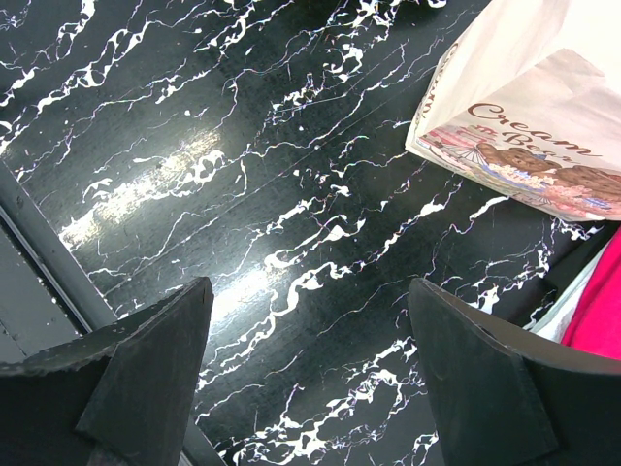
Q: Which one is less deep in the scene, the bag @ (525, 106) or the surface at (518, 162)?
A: the bag @ (525, 106)
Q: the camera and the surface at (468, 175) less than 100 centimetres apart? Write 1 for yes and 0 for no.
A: 1
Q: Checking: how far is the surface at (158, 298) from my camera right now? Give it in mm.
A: approximately 423 millimetres
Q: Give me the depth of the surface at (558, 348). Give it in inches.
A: approximately 3.2 inches
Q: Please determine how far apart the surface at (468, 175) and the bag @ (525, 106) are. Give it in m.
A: approximately 0.192 metres
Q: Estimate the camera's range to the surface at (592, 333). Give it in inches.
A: approximately 14.8 inches
